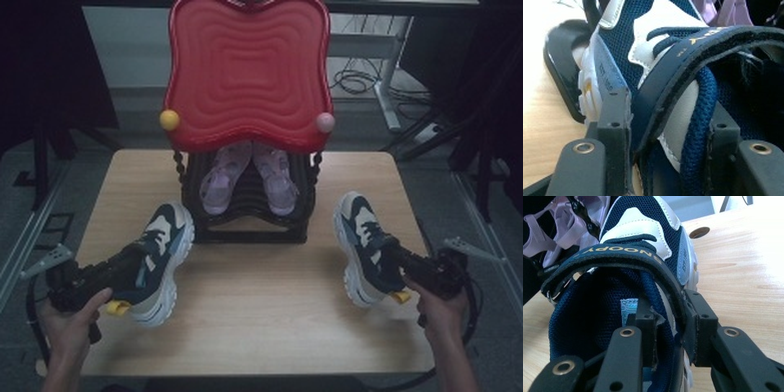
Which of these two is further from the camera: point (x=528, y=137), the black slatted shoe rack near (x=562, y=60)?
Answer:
The black slatted shoe rack near (x=562, y=60).
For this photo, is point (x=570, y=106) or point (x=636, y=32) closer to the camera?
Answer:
Point (x=636, y=32).
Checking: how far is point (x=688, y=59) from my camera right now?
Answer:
89 millimeters.
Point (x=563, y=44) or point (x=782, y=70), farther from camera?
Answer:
Point (x=563, y=44).
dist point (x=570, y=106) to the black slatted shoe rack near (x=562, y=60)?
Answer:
82 millimeters.
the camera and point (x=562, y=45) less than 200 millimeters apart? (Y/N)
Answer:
N.
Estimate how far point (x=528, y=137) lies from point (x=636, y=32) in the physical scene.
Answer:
162 millimeters.
